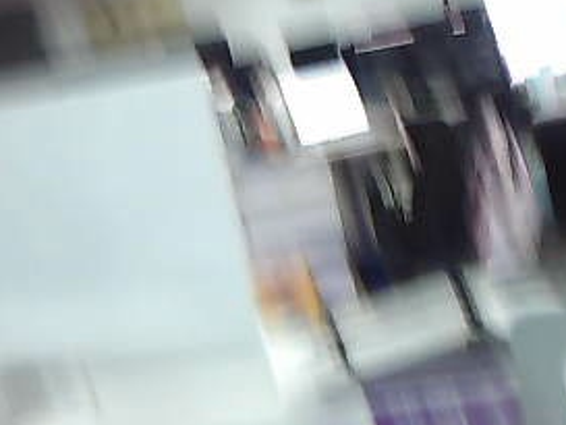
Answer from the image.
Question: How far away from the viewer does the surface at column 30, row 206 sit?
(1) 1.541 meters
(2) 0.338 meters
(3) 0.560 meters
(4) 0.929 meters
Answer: (4) 0.929 meters

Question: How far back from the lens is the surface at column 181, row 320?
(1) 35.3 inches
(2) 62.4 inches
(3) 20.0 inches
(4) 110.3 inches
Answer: (1) 35.3 inches

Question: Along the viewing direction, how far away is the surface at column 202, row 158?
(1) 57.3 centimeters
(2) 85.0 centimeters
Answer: (2) 85.0 centimeters

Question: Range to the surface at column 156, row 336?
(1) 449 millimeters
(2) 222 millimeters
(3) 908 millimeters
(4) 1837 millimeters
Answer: (3) 908 millimeters

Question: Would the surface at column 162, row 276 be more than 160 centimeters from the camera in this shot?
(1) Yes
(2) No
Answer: (2) No

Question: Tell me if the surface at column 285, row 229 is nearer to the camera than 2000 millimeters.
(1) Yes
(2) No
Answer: (2) No

